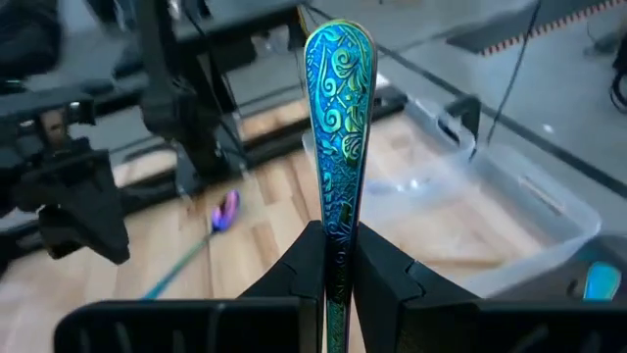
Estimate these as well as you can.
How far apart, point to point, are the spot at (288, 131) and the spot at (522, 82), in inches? Straight line: 81.5 inches.
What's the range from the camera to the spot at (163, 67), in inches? 17.4 inches from the camera.
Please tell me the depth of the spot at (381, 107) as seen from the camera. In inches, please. Approximately 23.2 inches.
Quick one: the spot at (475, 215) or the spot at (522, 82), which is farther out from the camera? The more distant is the spot at (522, 82).
